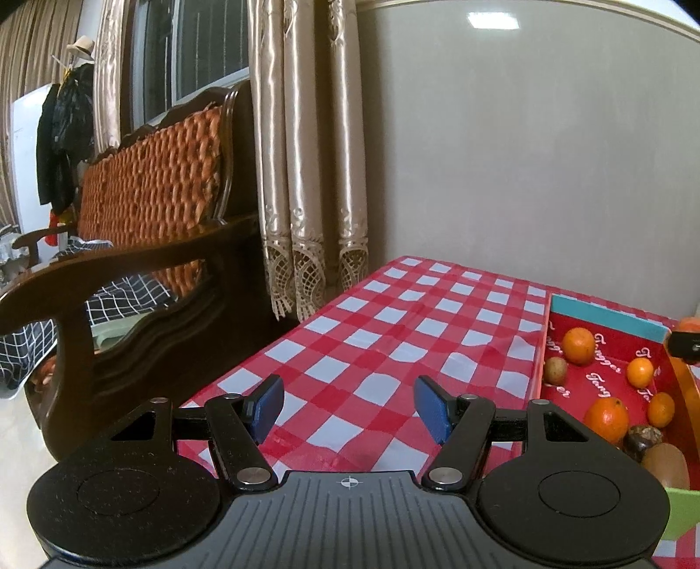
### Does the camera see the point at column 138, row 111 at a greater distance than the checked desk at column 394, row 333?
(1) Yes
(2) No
1

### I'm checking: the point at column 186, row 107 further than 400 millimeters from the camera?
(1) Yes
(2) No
1

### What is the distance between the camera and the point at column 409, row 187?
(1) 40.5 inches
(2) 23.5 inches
2

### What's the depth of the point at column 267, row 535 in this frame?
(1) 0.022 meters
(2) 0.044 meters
2

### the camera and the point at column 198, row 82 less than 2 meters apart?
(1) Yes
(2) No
1

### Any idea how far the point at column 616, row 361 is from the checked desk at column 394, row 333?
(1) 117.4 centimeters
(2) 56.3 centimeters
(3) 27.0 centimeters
3

